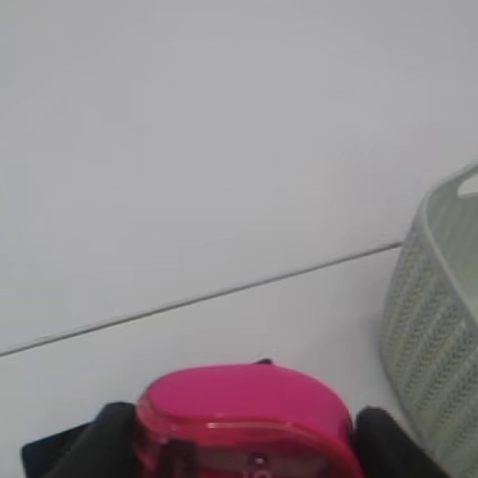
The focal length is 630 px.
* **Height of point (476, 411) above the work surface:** 55 millimeters.
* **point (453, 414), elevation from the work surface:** 41 millimeters.
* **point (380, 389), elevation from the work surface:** 0 millimeters.
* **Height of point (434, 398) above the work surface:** 35 millimeters.
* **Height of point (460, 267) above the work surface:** 25 millimeters.
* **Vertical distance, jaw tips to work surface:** 135 millimeters.
